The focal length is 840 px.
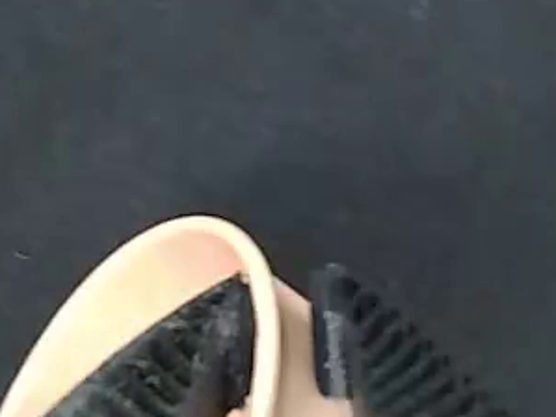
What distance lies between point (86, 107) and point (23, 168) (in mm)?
17

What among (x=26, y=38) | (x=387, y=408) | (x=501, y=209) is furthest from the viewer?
(x=501, y=209)

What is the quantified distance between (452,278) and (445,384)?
0.305 feet

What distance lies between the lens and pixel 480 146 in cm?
19.5

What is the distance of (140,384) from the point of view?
10.9 centimetres

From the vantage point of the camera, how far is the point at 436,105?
19.1 centimetres

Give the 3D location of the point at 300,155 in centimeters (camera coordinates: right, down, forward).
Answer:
(0.5, -1.2, 18.5)

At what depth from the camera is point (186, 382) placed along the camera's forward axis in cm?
11.1

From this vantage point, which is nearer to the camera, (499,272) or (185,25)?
(185,25)

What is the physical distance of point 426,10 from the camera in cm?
18.7

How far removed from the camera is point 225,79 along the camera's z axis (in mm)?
179

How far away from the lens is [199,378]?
11.2 cm

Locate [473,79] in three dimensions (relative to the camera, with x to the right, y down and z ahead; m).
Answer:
(0.045, -0.030, 0.192)

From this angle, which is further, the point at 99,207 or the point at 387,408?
the point at 99,207

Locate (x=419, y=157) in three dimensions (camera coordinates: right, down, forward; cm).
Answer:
(3.2, -1.2, 19.2)

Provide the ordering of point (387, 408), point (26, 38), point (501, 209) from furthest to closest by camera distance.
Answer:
point (501, 209), point (26, 38), point (387, 408)

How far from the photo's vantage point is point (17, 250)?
17.3 cm

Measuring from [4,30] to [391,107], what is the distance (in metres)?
0.082

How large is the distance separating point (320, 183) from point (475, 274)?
0.045m

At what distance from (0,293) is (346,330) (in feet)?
0.274

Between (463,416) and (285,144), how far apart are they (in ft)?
0.308

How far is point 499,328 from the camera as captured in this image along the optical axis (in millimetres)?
202

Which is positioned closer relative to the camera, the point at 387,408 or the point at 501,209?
the point at 387,408
